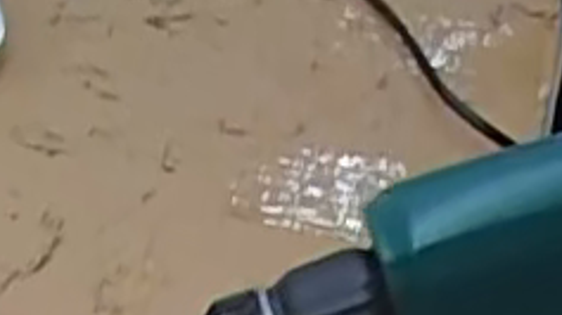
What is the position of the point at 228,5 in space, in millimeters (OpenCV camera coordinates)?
(-23, -66, 574)

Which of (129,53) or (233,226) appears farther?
(129,53)

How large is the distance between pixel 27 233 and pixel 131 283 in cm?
4.5

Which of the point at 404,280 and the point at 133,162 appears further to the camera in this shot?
the point at 133,162

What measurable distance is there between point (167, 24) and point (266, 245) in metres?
0.129

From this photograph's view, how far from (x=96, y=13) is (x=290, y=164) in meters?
0.124

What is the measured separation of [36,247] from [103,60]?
0.102m

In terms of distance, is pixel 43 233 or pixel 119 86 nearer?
pixel 43 233

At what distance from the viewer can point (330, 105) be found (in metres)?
0.537

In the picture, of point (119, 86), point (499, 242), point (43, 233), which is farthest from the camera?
point (119, 86)

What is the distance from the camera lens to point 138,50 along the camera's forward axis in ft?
1.813

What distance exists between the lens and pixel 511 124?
587 mm

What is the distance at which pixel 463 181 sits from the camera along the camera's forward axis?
25.0 cm

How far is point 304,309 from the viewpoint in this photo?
251 mm

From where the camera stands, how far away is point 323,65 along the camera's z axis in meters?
0.544

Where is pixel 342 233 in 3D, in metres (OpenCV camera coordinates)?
(0.023, 0.028, 0.488)

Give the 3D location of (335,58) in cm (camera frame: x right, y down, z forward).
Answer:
(2.3, -4.1, 54.5)

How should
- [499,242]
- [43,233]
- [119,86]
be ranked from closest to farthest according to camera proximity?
[499,242] → [43,233] → [119,86]

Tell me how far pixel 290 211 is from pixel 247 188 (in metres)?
0.019

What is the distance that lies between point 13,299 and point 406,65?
192 millimetres

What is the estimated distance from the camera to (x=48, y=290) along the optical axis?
466 mm

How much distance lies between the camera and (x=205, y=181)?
0.501 m

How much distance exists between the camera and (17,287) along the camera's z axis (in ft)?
1.531
